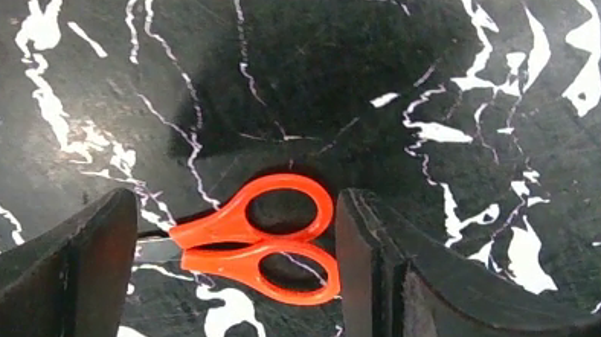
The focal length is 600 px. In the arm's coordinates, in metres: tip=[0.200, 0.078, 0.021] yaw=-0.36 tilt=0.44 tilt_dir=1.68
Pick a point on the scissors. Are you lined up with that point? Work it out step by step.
Scissors: at (228, 226)
Going straight down, the gripper lands at: (245, 174)
Offset right in the image ≈ -0.004 m
Offset up in the image ≈ -0.017 m
Image right, in the arm's axes = (cos(yaw), sin(yaw)) = (cos(-0.36), sin(-0.36)) = (0.936, -0.352)
Image up, in the arm's axes = (-sin(yaw), cos(yaw)) = (0.352, 0.936)
Move = offset right × image right + offset up × image up = -0.004 × (0.936, -0.352) + (-0.017) × (0.352, 0.936) = (-0.010, -0.015) m
New position = tip + move = (0.200, 0.078) + (-0.010, -0.015) = (0.190, 0.063) m
Distance to move = √((-0.010)² + (-0.015)²) = 0.018 m
Lined up (within 0.02 m)? 0.018 < 0.02, so yes
